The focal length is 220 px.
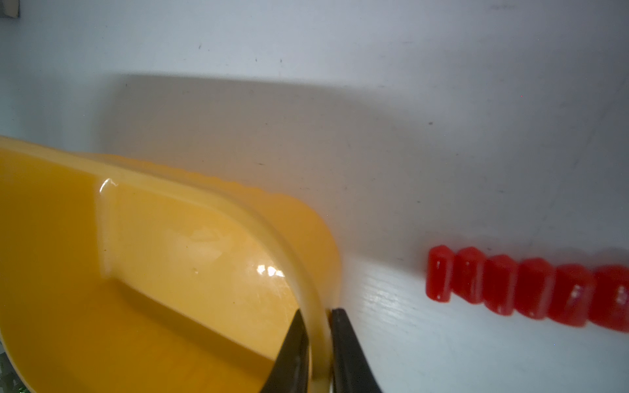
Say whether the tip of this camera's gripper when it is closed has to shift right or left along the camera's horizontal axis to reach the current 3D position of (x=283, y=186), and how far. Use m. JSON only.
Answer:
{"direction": "left", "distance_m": 0.020}

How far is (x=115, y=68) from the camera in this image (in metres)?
0.170

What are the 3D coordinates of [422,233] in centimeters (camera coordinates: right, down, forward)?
(5.5, 1.8, 11.2)

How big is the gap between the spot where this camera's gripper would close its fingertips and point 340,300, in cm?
4.3

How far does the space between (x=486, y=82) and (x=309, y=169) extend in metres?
0.089

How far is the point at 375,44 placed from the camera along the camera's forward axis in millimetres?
106

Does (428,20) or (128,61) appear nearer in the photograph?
(428,20)

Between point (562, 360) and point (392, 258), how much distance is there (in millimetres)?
83

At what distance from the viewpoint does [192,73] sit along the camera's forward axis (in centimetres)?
14.5

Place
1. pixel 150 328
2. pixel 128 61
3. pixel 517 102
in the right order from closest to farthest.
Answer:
pixel 517 102 → pixel 128 61 → pixel 150 328

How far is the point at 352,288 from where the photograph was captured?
13.1 centimetres

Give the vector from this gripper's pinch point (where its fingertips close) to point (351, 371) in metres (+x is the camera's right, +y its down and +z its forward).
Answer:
(0.010, -0.005, -0.033)

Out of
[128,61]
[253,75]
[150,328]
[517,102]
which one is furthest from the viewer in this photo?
[150,328]

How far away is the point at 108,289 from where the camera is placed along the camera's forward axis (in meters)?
0.200

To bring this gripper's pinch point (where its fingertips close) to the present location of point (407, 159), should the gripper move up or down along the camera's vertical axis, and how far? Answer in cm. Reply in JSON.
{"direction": "up", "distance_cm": 6.7}

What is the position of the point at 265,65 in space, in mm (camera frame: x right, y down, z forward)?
(-29, -69, 127)

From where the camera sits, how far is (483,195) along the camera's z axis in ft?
0.331

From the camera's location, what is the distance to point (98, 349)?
17.0 cm

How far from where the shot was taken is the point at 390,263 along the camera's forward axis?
0.396 ft

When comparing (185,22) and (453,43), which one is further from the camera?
(185,22)

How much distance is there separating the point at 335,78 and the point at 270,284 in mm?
126

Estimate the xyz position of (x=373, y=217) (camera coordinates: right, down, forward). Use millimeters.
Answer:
(32, 11, 120)

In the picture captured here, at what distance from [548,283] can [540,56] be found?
0.085 meters

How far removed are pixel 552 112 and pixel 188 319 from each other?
0.257m

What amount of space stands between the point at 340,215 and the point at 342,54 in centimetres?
7.8

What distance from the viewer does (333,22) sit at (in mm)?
111
